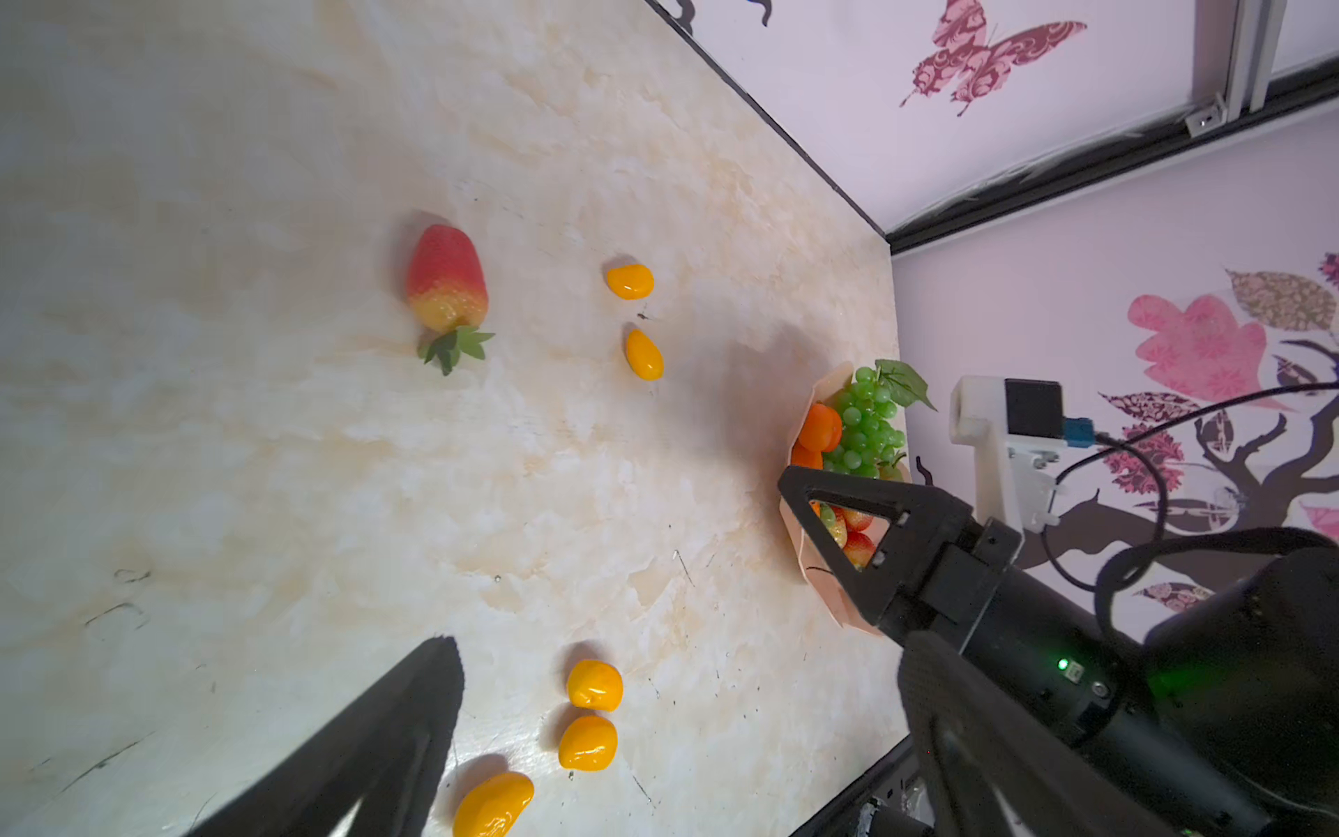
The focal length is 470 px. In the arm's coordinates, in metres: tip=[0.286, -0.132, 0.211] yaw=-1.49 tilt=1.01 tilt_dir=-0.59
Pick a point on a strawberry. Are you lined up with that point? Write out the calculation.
Strawberry: at (448, 291)
Spot straight below the gripper: (396, 588)
Gap right in the picture ≈ -0.003 m
Gap up in the picture ≈ 0.137 m
Picture right, in the arm's axes = (cos(yaw), sin(yaw)) = (cos(-1.49), sin(-1.49)) = (0.081, -0.997)
Picture up, in the arm's axes = (-sin(yaw), cos(yaw)) = (0.997, 0.081)
Move = gap right · picture right + gap up · picture up = -0.003 · (0.081, -0.997) + 0.137 · (0.997, 0.081) = (0.136, 0.014) m
Target = tip + move = (0.286, -0.132) + (0.136, 0.014) = (0.422, -0.118) m
Distance to move = √(0.136² + 0.014²) = 0.137 m
Lined up (within 0.02 m)? 0.137 ≥ 0.02, so no
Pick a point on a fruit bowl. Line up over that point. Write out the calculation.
Fruit bowl: at (834, 381)
Spot straight below the gripper: (396, 588)
Gap right in the picture ≈ 0.368 m
Gap up in the picture ≈ 0.166 m
Picture right, in the arm's axes = (cos(yaw), sin(yaw)) = (cos(-1.49), sin(-1.49)) = (0.081, -0.997)
Picture up, in the arm's axes = (-sin(yaw), cos(yaw)) = (0.997, 0.081)
Move = gap right · picture right + gap up · picture up = 0.368 · (0.081, -0.997) + 0.166 · (0.997, 0.081) = (0.195, -0.353) m
Target = tip + move = (0.286, -0.132) + (0.195, -0.353) = (0.481, -0.485) m
Distance to move = √(0.195² + (-0.353)²) = 0.403 m
Lined up already (within 0.02 m)? 0.403 ≥ 0.02, so no
